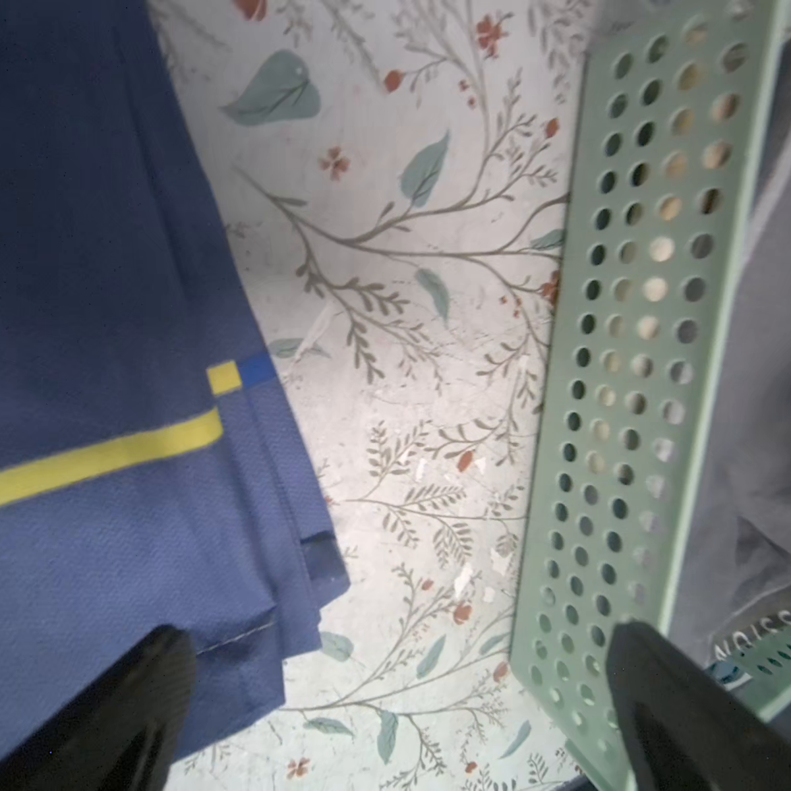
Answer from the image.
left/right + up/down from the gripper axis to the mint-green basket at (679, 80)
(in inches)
You'd move 4.3 inches to the right and 4.4 inches up.
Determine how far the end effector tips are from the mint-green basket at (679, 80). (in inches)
It's 8.2 inches.
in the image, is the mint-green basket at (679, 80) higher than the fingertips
Yes.
